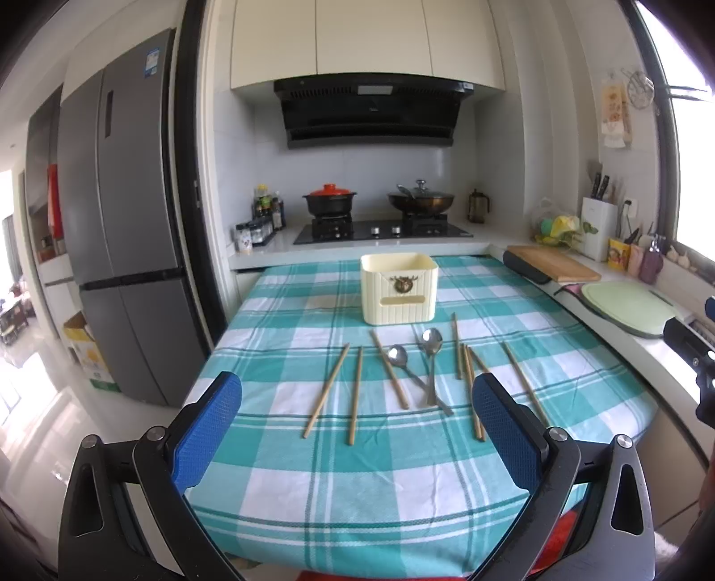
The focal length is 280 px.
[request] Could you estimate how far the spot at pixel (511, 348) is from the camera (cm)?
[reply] About 48.6 centimeters
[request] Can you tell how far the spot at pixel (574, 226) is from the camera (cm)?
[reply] About 82.6 centimeters
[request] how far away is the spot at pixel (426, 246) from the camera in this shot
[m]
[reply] About 0.993 meters
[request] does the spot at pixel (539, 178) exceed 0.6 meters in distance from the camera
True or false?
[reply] True
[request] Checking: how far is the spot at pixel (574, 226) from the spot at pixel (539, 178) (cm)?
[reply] About 29.6 centimeters
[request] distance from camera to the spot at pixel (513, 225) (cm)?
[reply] About 114.2 centimeters
